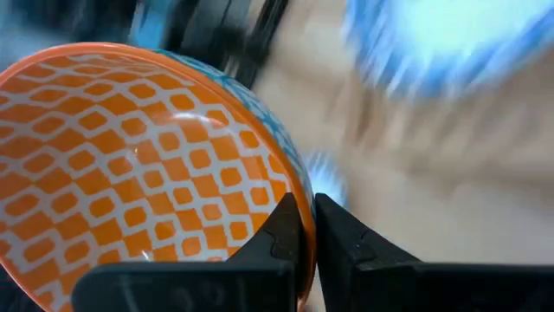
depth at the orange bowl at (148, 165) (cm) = 14.6
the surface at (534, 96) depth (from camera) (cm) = 29.2
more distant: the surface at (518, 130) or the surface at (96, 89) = surface at (518, 130)
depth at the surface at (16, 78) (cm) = 9.9
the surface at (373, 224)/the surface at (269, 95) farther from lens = surface at (269, 95)
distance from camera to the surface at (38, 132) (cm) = 12.2
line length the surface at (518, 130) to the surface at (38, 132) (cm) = 40.0
